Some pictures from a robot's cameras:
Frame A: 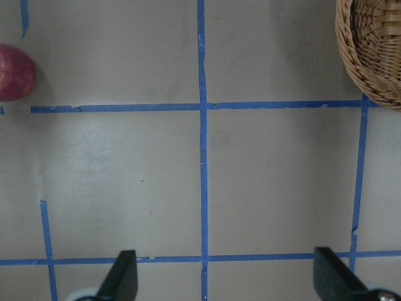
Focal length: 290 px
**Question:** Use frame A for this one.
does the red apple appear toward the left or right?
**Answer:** left

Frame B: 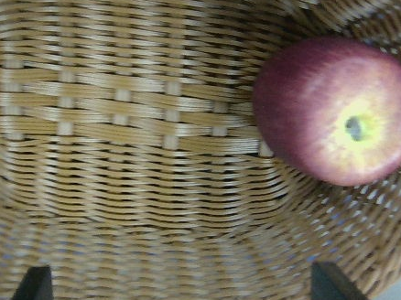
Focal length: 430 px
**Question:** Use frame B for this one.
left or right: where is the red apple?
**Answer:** right

